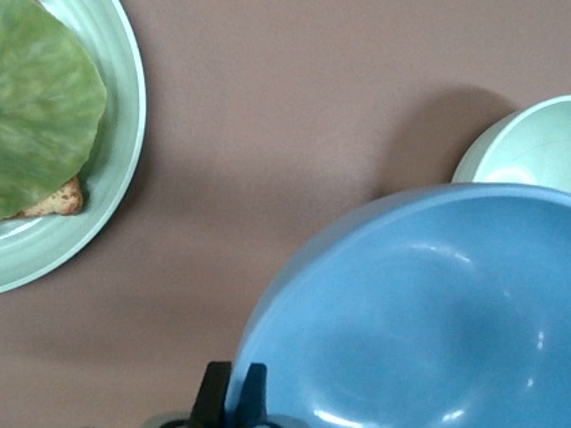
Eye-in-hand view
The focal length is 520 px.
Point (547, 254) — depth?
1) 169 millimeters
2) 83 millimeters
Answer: 1)
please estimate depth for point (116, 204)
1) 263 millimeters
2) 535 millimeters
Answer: 1)
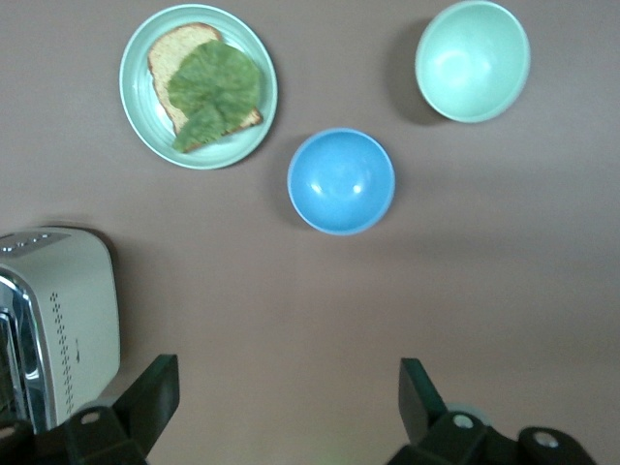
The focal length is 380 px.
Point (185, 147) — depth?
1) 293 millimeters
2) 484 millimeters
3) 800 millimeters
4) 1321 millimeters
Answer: 2)
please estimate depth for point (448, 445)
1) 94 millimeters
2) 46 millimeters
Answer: 1)
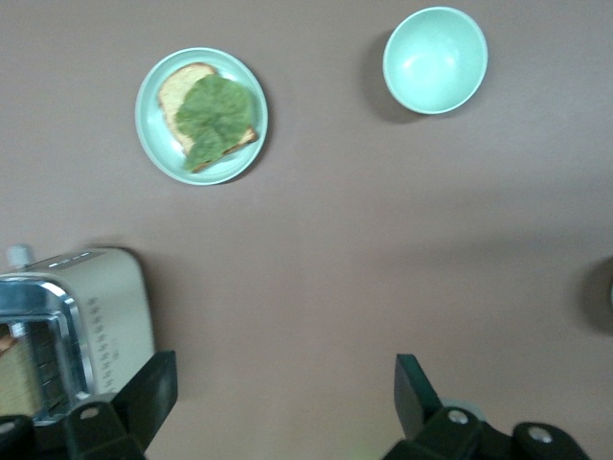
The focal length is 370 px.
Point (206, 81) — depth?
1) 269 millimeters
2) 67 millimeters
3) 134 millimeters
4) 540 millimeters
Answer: 4)
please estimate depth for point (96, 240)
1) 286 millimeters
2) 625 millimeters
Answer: 2)
